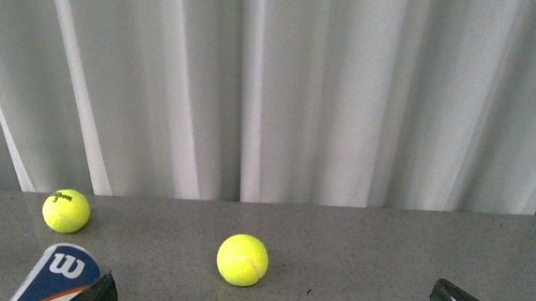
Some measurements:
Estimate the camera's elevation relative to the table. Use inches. 13.7 inches
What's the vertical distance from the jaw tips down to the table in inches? 10.9 inches
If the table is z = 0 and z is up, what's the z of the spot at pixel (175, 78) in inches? 9.0 inches
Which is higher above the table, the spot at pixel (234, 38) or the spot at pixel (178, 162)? the spot at pixel (234, 38)
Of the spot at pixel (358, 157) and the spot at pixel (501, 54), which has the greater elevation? the spot at pixel (501, 54)
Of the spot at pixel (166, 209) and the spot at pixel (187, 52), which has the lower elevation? the spot at pixel (166, 209)
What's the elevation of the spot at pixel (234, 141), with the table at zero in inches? 4.4 inches
